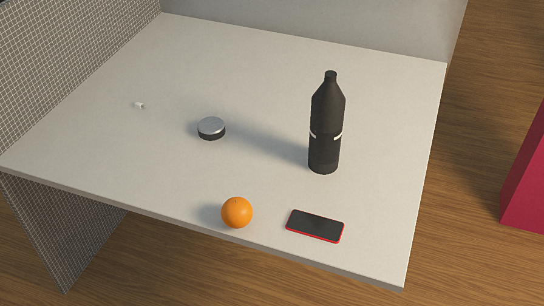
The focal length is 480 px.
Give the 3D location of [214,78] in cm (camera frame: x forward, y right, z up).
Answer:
(171.6, -20.6, 26.4)

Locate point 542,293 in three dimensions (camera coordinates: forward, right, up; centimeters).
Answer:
(188.7, 105.6, -54.9)

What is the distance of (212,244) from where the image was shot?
6.792 ft

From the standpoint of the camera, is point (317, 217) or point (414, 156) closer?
point (317, 217)

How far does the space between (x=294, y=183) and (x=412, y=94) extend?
580mm

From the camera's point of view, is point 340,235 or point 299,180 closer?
point 340,235

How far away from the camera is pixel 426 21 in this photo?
1699mm

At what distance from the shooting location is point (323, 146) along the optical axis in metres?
1.293

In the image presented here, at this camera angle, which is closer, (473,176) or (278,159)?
(278,159)

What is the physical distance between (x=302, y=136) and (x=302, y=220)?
33.1cm

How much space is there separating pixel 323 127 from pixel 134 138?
606 millimetres

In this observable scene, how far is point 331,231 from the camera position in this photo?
47.73 inches

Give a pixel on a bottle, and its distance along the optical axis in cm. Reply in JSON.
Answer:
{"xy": [326, 125], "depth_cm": 124.3}

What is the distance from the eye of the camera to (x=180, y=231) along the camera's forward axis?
2.126 m

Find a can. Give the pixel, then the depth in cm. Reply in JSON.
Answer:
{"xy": [211, 128], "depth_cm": 146.4}

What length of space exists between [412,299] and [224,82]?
1096 mm

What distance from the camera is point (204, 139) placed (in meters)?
1.469

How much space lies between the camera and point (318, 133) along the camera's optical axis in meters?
1.269

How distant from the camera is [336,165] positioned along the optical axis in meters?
1.362

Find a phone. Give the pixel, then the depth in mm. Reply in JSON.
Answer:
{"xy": [315, 226], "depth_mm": 1224}
